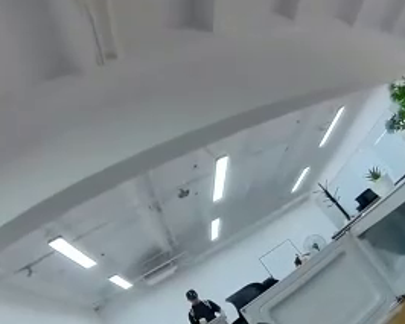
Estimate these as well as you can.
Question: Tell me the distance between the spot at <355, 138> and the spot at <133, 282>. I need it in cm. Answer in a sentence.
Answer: A string stretched from the spot at <355, 138> to the spot at <133, 282> would measure 643.8 centimetres.

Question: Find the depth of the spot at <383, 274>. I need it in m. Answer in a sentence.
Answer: In camera coordinates, the spot at <383, 274> has a depth of 0.435 metres.

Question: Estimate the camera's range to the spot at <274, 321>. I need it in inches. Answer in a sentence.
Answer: Relative to the camera, the spot at <274, 321> sits at a depth of 16.3 inches.

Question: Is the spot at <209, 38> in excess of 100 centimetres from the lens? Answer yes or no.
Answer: Yes.

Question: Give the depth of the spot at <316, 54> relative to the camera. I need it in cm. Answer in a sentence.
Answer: Along the camera's viewing axis, the spot at <316, 54> is 267.6 centimetres out.

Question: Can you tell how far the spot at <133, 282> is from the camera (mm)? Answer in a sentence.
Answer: The estimated depth of the spot at <133, 282> from the camera is 5012 millimetres.

